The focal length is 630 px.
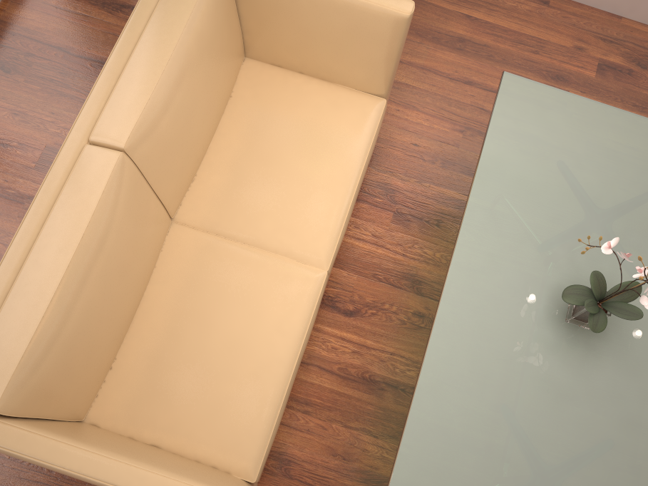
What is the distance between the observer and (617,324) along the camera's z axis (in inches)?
81.4

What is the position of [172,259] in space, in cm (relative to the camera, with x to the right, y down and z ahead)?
(-53, 6, 221)

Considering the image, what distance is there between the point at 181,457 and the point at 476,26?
8.10 ft

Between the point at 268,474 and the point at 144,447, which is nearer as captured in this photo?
the point at 144,447

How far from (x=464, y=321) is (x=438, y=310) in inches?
3.6

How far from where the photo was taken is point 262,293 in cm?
217

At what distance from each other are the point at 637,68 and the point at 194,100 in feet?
7.45

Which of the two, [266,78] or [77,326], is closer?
[77,326]

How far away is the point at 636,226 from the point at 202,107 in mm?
1571

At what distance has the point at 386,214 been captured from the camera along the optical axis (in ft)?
9.14

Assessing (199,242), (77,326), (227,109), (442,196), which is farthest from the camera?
(442,196)

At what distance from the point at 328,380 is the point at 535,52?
76.1 inches

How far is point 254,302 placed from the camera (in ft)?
7.06

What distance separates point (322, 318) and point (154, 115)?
106cm

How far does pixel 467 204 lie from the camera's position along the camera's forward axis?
7.21 feet

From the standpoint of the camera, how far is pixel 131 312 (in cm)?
207

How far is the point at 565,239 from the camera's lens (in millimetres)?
2171

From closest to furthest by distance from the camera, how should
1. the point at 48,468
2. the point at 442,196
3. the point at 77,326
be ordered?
the point at 48,468
the point at 77,326
the point at 442,196

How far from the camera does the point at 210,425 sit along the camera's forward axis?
1.99 metres

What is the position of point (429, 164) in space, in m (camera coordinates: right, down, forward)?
(0.48, -0.35, 2.89)

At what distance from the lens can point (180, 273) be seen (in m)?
2.19

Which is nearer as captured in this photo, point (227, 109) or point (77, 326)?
point (77, 326)

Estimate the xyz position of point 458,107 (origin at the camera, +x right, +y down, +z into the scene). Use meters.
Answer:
(0.64, -0.64, 3.02)
